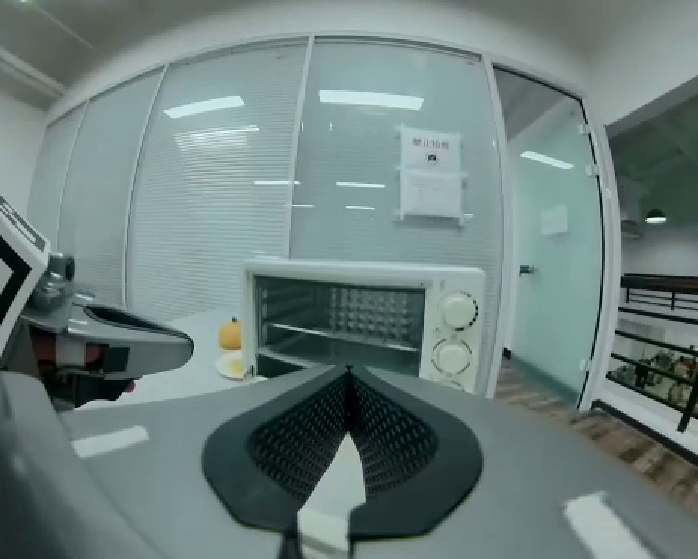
Operator: Is the spot at pixel (x=174, y=229) nearer the camera than the oven located at (x=367, y=317), or is it the reverse? Format: JSON
Robot: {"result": "oven located at (x=367, y=317)"}
Operator: What's the length of the vector from the spot at pixel (x=364, y=207) to the oven located at (x=367, y=317) in metres? Format: JSON
Robot: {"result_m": 0.610}
Operator: Estimate depth: the spot at pixel (x=364, y=207). I need it in metres. Format: JSON
Robot: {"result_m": 1.015}
